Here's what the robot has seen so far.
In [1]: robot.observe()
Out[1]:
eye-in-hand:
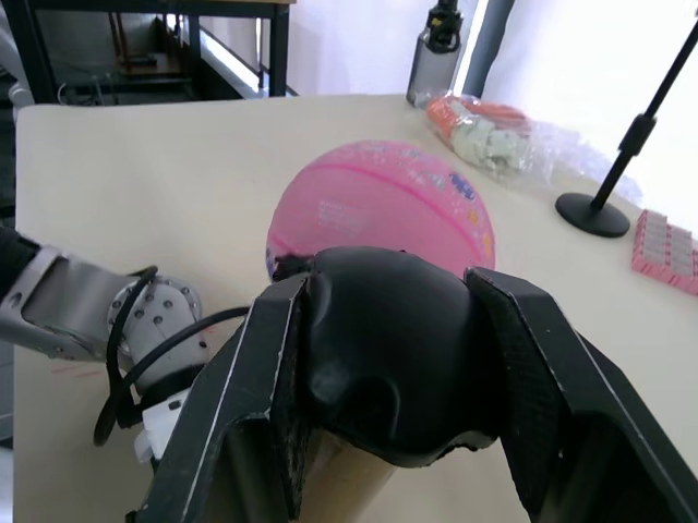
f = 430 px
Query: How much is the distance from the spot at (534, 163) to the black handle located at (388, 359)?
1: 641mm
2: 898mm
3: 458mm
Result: 1: 641mm
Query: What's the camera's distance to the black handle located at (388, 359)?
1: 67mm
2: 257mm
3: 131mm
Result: 1: 67mm
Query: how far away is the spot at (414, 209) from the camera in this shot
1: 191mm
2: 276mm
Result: 2: 276mm
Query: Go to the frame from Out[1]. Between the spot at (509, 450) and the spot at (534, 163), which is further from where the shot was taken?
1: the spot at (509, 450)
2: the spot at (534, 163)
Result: 2: the spot at (534, 163)
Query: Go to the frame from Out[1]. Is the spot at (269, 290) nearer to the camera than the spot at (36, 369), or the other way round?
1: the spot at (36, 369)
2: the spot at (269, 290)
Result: 2: the spot at (269, 290)
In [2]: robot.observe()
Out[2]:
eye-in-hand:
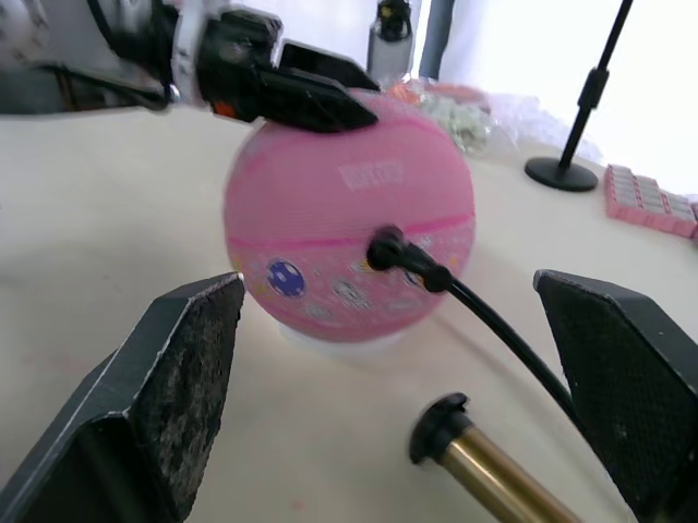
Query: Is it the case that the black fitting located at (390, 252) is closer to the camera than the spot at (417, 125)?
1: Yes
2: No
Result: 1: Yes
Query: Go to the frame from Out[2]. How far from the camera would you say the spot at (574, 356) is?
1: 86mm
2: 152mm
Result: 1: 86mm
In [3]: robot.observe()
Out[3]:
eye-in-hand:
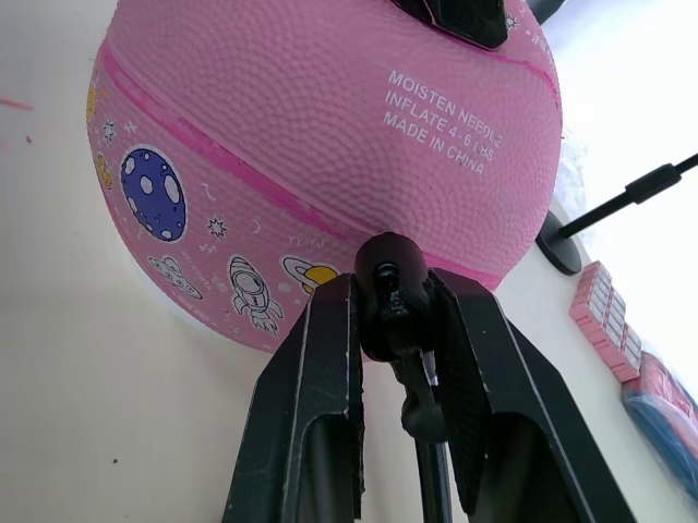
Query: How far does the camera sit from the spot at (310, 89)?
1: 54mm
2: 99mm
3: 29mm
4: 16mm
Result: 2: 99mm
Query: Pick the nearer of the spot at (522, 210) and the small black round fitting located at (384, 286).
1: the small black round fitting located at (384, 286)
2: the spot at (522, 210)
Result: 1: the small black round fitting located at (384, 286)
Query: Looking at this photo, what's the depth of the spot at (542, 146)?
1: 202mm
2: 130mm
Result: 2: 130mm
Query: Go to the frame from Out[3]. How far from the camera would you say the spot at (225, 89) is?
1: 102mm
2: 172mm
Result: 1: 102mm
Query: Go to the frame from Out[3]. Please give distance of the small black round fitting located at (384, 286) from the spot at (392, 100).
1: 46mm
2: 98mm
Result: 1: 46mm
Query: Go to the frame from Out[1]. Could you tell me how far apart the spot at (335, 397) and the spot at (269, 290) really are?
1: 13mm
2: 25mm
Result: 2: 25mm
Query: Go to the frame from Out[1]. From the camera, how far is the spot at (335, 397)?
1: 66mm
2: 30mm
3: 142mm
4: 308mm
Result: 1: 66mm
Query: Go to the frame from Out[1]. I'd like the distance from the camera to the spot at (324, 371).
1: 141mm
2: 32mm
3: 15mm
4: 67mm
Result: 4: 67mm
